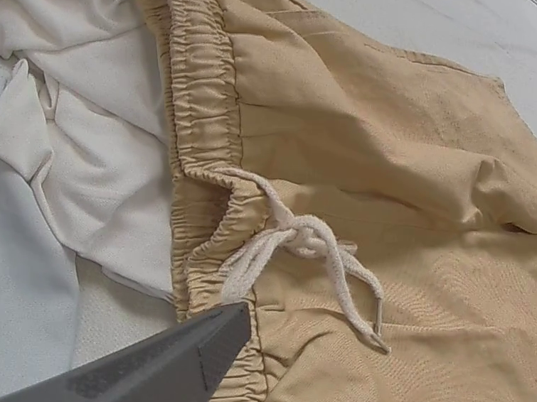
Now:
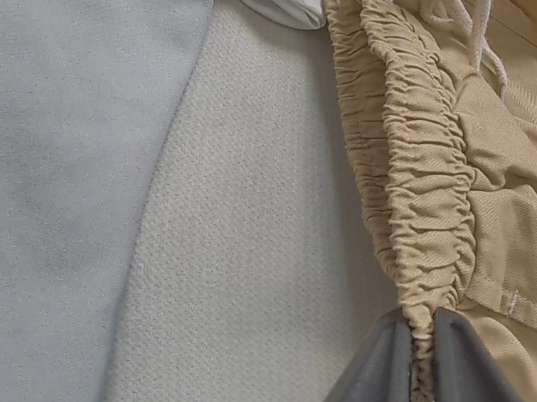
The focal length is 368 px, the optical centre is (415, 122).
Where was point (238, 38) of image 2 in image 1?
[108, 318]
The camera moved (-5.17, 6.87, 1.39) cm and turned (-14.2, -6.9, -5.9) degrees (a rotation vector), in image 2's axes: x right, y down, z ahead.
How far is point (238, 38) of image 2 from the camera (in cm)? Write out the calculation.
Same point in image 1: (108, 318)
Lens distortion: too large to triangulate
Depth by eye ≈ 13.0 cm
